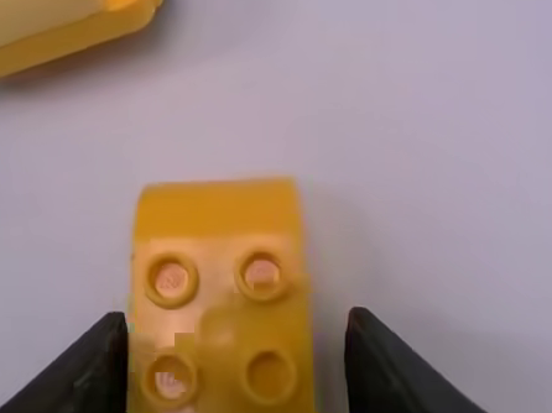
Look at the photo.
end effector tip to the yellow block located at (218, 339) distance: 1.6 cm
